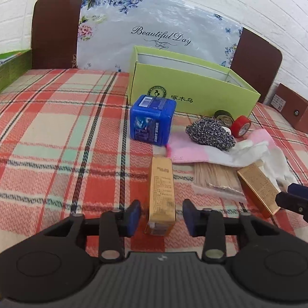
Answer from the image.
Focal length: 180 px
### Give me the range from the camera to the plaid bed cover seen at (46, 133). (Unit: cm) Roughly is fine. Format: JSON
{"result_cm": 23}

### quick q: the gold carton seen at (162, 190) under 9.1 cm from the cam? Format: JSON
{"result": false}

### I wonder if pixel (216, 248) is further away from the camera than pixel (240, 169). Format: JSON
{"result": false}

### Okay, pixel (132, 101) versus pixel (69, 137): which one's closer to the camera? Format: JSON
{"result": "pixel (69, 137)"}

